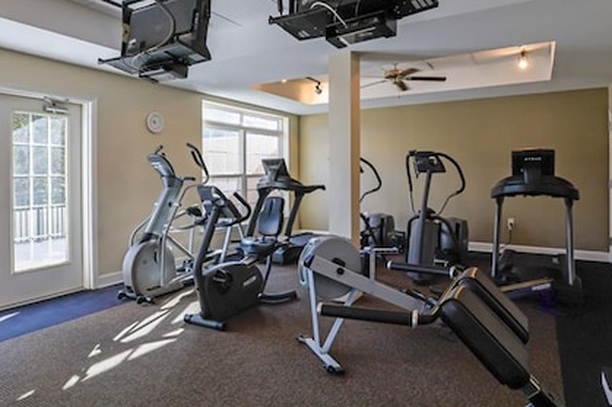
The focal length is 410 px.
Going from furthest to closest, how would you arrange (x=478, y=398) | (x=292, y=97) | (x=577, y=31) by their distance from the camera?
(x=292, y=97) > (x=577, y=31) > (x=478, y=398)

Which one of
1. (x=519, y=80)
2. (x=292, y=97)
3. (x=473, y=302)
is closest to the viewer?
(x=473, y=302)

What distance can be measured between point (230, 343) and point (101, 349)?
3.16 ft

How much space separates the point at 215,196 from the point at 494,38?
3.00 m

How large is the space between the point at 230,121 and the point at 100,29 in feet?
11.0

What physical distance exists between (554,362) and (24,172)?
505 centimetres

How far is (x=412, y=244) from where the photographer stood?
5.09 m

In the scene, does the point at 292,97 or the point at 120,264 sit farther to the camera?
the point at 292,97

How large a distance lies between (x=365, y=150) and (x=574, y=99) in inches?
133

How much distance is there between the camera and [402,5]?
2084 mm

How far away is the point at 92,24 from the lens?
3720 millimetres

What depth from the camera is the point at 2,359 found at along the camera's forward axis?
2.98m

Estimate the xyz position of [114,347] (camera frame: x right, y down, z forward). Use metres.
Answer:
(-1.46, 1.10, 3.17)

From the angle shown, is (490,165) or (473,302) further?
(490,165)

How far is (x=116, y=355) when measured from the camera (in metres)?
3.04

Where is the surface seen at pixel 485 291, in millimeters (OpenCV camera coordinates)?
(715, 344, 1651)

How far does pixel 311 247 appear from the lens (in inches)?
122

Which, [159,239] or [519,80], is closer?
[159,239]

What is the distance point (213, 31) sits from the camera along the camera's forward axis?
427 cm

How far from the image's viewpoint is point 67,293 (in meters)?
4.59

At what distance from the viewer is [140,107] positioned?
203 inches

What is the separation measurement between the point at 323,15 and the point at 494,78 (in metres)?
4.71

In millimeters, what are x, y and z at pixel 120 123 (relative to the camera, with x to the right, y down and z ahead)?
(-2276, -997, 4937)
